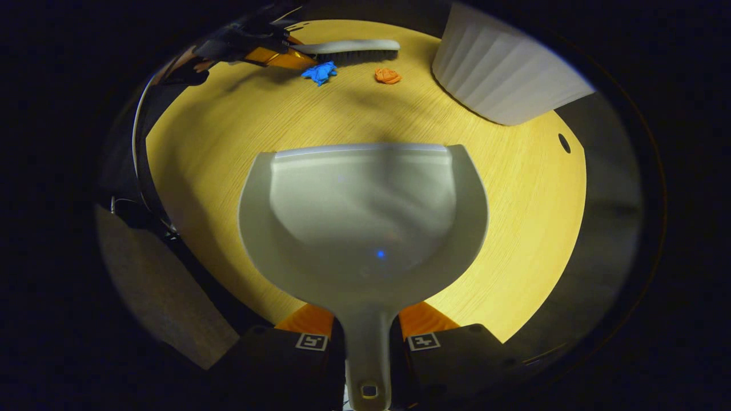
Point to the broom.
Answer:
[354, 50]

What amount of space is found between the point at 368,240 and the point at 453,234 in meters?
0.081

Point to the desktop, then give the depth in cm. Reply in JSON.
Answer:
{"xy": [228, 148], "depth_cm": 19.7}

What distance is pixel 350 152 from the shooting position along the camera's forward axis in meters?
0.175

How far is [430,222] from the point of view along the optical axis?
0.169 m

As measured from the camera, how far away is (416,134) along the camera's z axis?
0.632ft

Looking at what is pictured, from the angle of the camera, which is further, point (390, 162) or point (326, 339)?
point (390, 162)

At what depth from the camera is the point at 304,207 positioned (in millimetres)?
175

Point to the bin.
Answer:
(502, 74)

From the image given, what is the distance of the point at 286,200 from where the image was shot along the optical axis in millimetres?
176

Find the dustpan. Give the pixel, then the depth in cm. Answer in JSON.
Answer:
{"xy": [365, 211], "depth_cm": 17.5}

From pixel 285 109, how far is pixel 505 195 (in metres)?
0.320

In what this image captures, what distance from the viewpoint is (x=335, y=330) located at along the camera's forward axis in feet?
0.262

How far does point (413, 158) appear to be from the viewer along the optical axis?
177 millimetres

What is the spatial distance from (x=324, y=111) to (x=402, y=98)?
10.3 cm

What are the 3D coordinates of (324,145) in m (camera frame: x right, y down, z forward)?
(-0.045, -0.076, 0.177)

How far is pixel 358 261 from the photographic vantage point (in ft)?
0.542

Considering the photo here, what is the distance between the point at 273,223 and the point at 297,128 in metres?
0.134

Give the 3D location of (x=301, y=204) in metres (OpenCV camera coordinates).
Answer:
(-0.065, -0.007, 0.176)

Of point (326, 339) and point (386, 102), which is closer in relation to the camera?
point (326, 339)

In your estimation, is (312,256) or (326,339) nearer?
(326,339)
